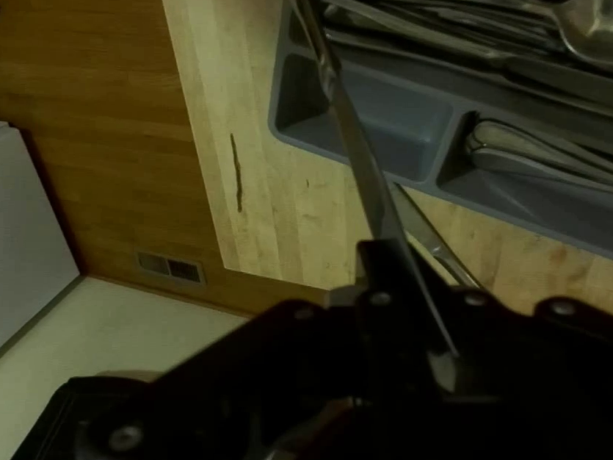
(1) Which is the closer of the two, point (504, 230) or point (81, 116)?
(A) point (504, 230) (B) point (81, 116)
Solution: (A) point (504, 230)
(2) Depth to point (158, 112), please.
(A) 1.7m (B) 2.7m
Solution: (A) 1.7m
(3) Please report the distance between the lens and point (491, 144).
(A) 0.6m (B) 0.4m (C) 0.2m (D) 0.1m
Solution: (B) 0.4m
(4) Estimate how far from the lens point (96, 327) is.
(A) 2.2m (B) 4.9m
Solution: (A) 2.2m
